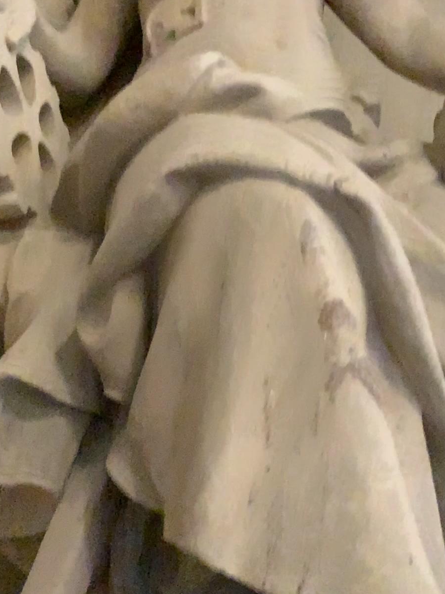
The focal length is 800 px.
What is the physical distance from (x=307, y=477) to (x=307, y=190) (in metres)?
0.41

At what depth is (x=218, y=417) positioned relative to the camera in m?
1.05

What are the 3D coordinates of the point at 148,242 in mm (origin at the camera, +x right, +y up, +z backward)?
(-122, 89, -1303)

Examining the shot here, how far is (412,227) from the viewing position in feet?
4.87

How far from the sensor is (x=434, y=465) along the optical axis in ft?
4.46

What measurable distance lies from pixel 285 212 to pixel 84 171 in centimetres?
66

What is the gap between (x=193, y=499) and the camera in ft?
3.44

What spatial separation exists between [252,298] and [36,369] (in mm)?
590

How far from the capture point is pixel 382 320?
122cm

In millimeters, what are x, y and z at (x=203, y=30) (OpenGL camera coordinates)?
(-49, 700, -2059)

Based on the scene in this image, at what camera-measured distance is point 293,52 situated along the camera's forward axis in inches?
79.8

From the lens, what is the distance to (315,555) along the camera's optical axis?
936mm

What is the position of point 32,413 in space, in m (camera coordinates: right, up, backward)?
(-0.36, -0.22, -1.52)

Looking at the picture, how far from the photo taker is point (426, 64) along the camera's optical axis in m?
2.11

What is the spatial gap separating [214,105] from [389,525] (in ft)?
2.99

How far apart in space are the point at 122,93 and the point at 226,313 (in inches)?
25.3

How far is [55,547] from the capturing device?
1432 millimetres
